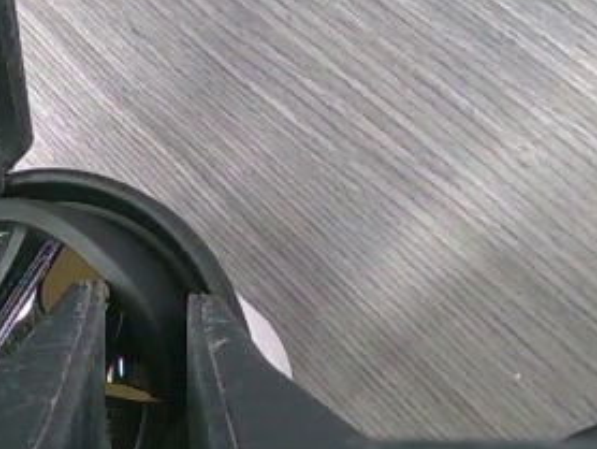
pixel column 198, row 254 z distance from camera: 15.6 centimeters
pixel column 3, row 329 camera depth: 14.8 centimeters
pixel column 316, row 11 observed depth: 28.0 centimeters
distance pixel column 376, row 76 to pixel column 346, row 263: 6.0 centimeters
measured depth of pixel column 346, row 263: 26.2 centimeters
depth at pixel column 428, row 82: 26.8 centimeters
